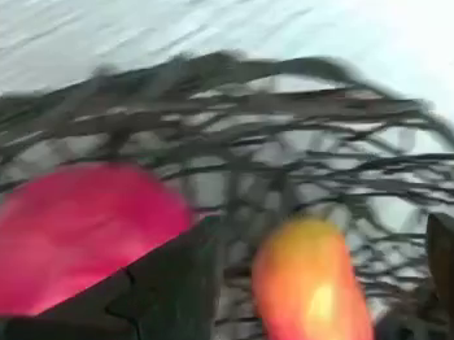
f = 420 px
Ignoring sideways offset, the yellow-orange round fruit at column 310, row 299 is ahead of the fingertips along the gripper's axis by 8.3 cm.
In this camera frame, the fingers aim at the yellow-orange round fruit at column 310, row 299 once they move down.
